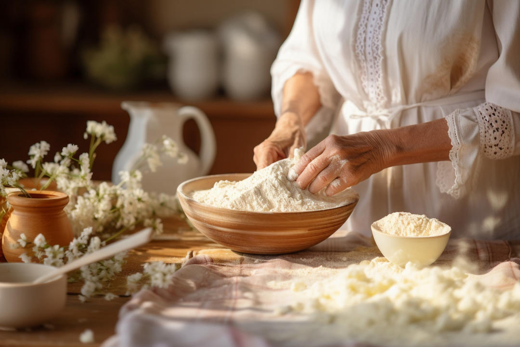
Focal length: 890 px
the white ceramic pitcher @ x=170, y=127 camera range (m)	1.7
camera-to-wooden bowl @ x=258, y=223 distance (m)	1.3
the white ceramic pitcher @ x=170, y=127–the white spoon @ x=101, y=254 distance (m)	0.6
camera depth of the white spoon (m)	1.1
more remote of pixel x=366, y=106 and the white canister @ x=247, y=56	white canister @ x=247, y=56
depth of pixel x=5, y=54 (m)	2.8
depth to pixel x=442, y=146 (m)	1.4
pixel x=240, y=32 distance from viewpoint (m)	2.6
